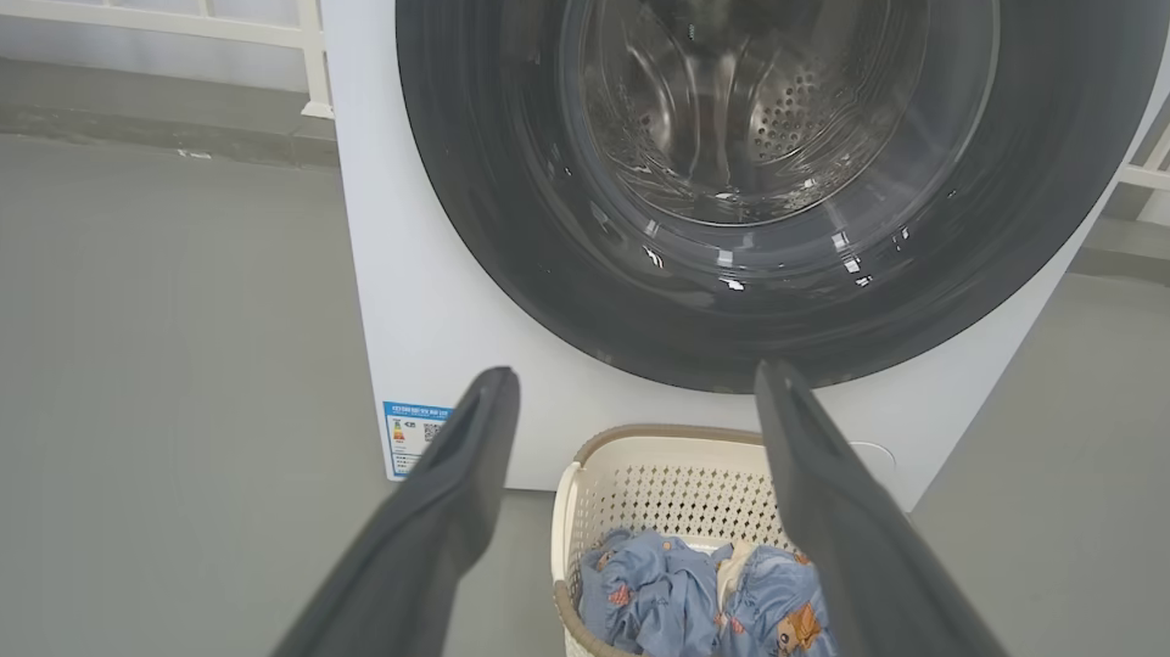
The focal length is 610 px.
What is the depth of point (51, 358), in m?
0.675
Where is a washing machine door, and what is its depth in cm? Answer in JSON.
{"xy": [459, 93], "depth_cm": 37.5}
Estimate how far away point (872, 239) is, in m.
0.479
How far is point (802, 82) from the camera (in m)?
0.452
